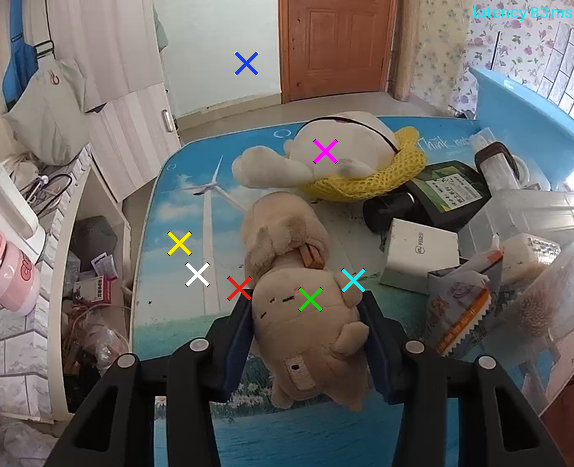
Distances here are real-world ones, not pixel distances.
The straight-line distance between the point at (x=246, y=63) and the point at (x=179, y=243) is 149.0 centimeters.
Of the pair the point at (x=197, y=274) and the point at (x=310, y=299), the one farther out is the point at (x=197, y=274).
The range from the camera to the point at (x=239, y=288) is 15.2 centimeters.
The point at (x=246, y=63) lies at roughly 126.3 centimeters from the camera.
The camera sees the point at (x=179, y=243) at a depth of 17.7 centimeters.
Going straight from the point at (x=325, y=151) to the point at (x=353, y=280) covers 7.8 centimeters.
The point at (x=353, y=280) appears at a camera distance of 10.1 centimeters.
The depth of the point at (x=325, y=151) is 14.1 centimeters.
